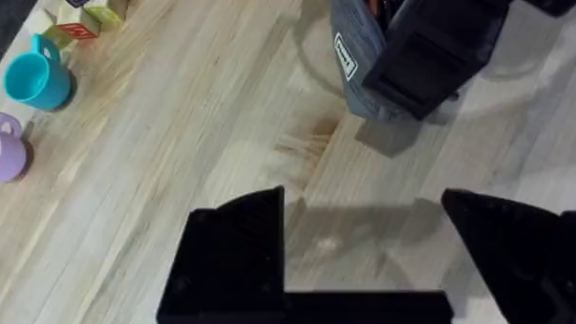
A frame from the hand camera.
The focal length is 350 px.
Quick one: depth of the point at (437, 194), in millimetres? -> Around 300mm
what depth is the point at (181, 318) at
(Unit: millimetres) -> Around 116mm
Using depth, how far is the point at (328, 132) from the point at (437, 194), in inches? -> Around 4.4in
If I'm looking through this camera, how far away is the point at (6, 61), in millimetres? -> Around 418mm
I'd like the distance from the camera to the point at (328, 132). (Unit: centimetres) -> Around 32.9cm
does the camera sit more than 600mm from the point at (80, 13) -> No
